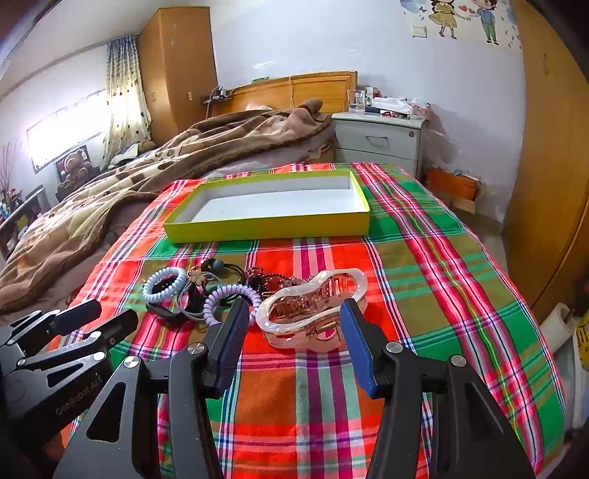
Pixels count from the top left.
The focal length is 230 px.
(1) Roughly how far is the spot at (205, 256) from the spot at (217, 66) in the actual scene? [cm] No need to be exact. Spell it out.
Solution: two hundred thirty-eight centimetres
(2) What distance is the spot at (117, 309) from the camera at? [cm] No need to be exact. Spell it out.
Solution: twenty centimetres
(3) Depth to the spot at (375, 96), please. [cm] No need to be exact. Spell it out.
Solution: one hundred five centimetres
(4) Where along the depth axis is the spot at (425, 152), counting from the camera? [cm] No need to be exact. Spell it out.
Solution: ninety-five centimetres
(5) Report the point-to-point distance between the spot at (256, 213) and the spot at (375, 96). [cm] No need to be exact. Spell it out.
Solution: one hundred twenty-two centimetres
